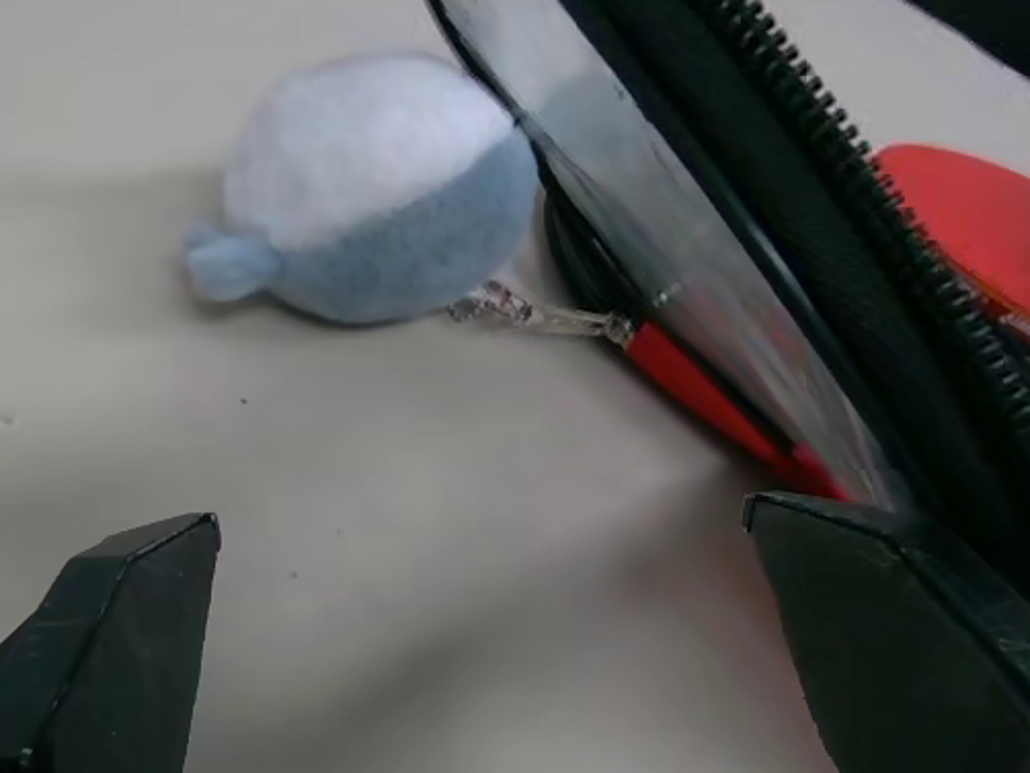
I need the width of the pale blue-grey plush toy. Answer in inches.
2.9 in
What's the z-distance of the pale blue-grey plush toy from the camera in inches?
7.1 in
